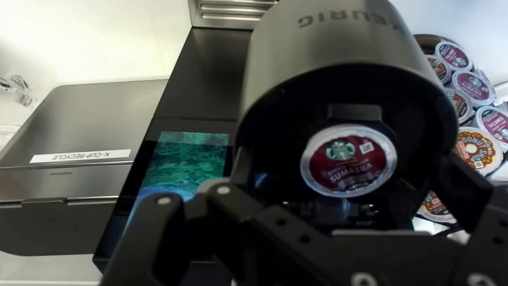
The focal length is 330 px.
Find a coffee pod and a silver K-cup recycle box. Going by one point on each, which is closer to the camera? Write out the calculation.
Coffee pod: at (349, 160), depth ≈ 17.0 cm
Silver K-cup recycle box: at (77, 130), depth ≈ 42.4 cm
Depths: 17.0 < 42.4
Closer: coffee pod
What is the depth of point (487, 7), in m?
0.42
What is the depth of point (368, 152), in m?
0.17
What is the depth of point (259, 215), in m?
0.09
